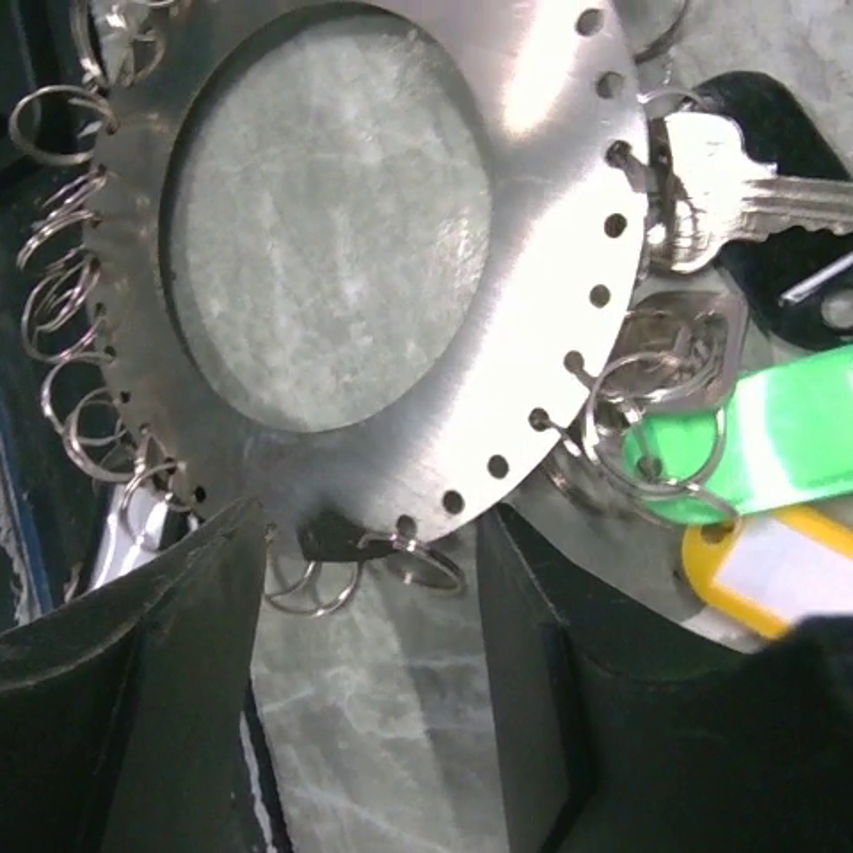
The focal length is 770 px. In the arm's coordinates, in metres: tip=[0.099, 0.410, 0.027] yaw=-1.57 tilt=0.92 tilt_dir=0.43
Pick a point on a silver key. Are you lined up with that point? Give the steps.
Silver key: pixel (740, 203)
Spot straight below the gripper: (384, 515)
Offset right in the image ~ 0.063 m
Offset up in the image ~ 0.057 m
Image right, in the arm's axes = (cos(yaw), sin(yaw)) = (cos(-1.57), sin(-1.57)) = (0.001, -1.000)
Image up, in the arm's axes = (-sin(yaw), cos(yaw)) = (1.000, 0.001)
Move = offset right * image right + offset up * image up = 0.063 * (0.001, -1.000) + 0.057 * (1.000, 0.001) = (0.057, -0.063) m
Target = tip + move = (0.099, 0.410) + (0.057, -0.063) = (0.156, 0.347) m
Length of the move = sqrt(0.057**2 + (-0.063)**2) = 0.085 m
Lined up (within 0.02 m)? 0.085 >= 0.02, so no
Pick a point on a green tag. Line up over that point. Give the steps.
Green tag: pixel (839, 416)
Spot straight below the gripper: (384, 515)
Offset right in the image ~ 0.079 m
Offset up in the image ~ 0.022 m
Image right, in the arm's axes = (cos(yaw), sin(yaw)) = (cos(-1.57), sin(-1.57)) = (0.001, -1.000)
Image up, in the arm's axes = (-sin(yaw), cos(yaw)) = (1.000, 0.001)
Move = offset right * image right + offset up * image up = 0.079 * (0.001, -1.000) + 0.022 * (1.000, 0.001) = (0.022, -0.079) m
Target = tip + move = (0.099, 0.410) + (0.022, -0.079) = (0.121, 0.331) m
Length of the move = sqrt(0.022**2 + (-0.079)**2) = 0.082 m
Lined up before moving (within 0.02 m)? 0.082 >= 0.02, so no
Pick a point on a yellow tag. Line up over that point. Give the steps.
Yellow tag: pixel (782, 569)
Spot straight below the gripper: (384, 515)
Offset right in the image ~ 0.071 m
Offset up in the image ~ -0.003 m
Image right, in the arm's axes = (cos(yaw), sin(yaw)) = (cos(-1.57), sin(-1.57)) = (0.001, -1.000)
Image up, in the arm's axes = (-sin(yaw), cos(yaw)) = (1.000, 0.001)
Move = offset right * image right + offset up * image up = 0.071 * (0.001, -1.000) + (-0.003) * (1.000, 0.001) = (-0.003, -0.071) m
Target = tip + move = (0.099, 0.410) + (-0.003, -0.071) = (0.096, 0.339) m
Length of the move = sqrt((-0.003)**2 + (-0.071)**2) = 0.071 m
Lined up before moving (within 0.02 m)? 0.071 >= 0.02, so no
